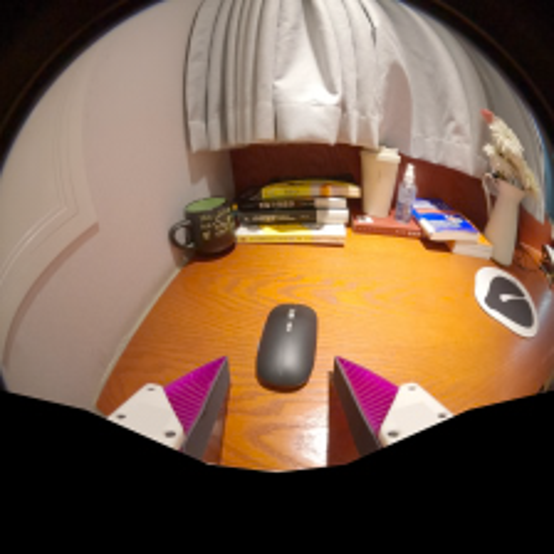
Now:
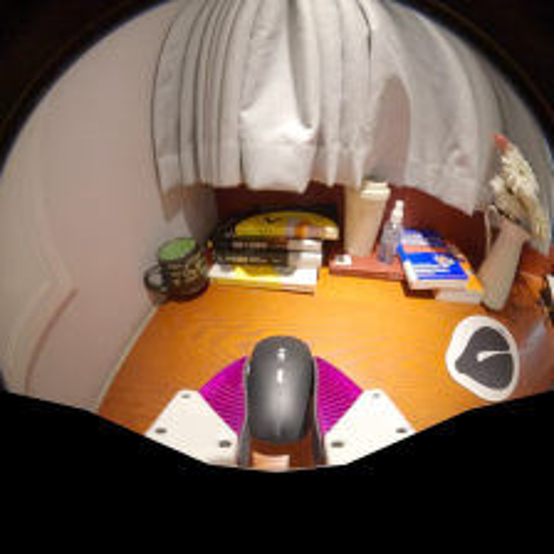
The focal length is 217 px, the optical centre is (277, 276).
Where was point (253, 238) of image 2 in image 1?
[280, 199]
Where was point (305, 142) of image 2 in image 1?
[333, 104]
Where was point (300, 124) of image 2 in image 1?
[327, 92]
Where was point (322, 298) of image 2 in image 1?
[353, 249]
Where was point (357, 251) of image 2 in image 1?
[376, 212]
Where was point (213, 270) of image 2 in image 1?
[240, 231]
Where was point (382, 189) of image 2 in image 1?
[394, 154]
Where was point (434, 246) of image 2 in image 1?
[442, 209]
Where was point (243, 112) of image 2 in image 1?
[276, 81]
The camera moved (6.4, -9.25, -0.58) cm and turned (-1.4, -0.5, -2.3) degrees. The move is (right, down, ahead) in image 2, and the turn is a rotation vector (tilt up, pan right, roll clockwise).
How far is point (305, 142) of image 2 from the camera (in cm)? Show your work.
Match in image 1: (333, 104)
Lens distortion: too large to triangulate
Depth ≈ 24.5 cm
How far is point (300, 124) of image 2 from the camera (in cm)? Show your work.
Match in image 1: (327, 92)
Lens distortion: too large to triangulate
Depth ≈ 24.0 cm
